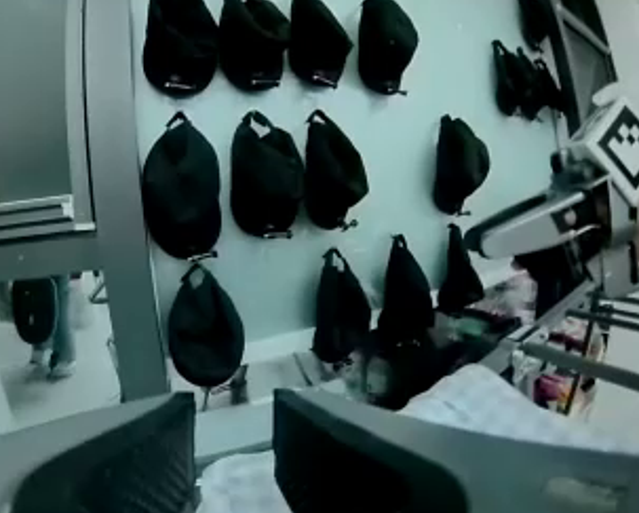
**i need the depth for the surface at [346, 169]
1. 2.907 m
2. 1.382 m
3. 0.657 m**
3

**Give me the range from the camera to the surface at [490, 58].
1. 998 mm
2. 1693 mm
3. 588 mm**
1

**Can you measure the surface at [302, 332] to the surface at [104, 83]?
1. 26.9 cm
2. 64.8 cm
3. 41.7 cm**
2

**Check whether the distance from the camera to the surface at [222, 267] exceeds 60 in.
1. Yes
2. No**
2

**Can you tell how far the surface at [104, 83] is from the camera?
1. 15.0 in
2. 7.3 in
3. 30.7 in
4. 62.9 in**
1

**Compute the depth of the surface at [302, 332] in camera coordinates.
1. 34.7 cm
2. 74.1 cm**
2

